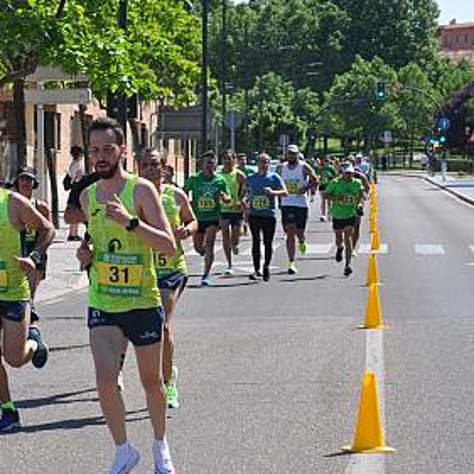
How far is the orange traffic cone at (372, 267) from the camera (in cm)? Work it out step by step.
Edge pixels: (371, 252), (369, 285)
Real size ≈ 40.8 cm
Apparent size = sqrt((371 - 369)^2 + (285 - 252)^2) = 33 px
Focal length ≈ 1940 px
Distance = focal length * real size / apparent size = 1940 * 40.8 / 33 = 2398.5 cm
